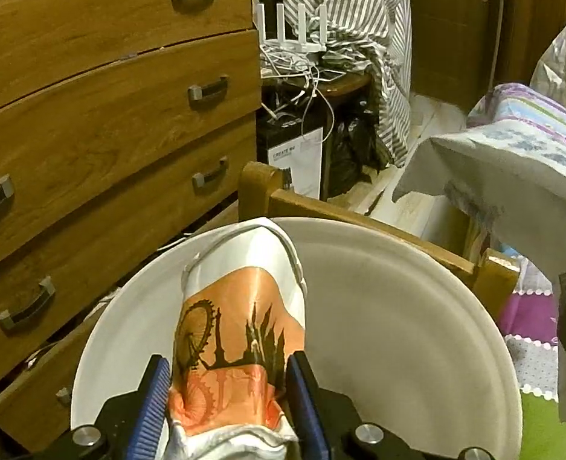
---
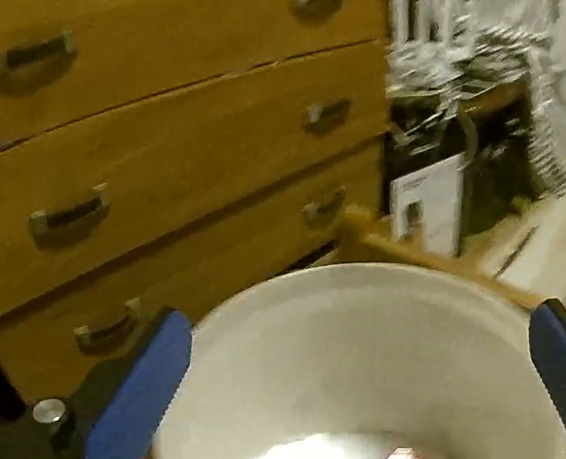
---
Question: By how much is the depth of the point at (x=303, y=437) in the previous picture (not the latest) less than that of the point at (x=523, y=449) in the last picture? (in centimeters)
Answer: 18.2 centimetres.

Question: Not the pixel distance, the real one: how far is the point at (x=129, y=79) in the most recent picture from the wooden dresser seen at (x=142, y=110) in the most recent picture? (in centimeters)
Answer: Approx. 4.3 centimetres.

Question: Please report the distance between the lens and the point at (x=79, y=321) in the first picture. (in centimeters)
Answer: Approx. 56.6 centimetres.

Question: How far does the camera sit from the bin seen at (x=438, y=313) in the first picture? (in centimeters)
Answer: Approx. 23.1 centimetres.

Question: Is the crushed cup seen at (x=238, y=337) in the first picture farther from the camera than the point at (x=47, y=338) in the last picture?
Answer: No.

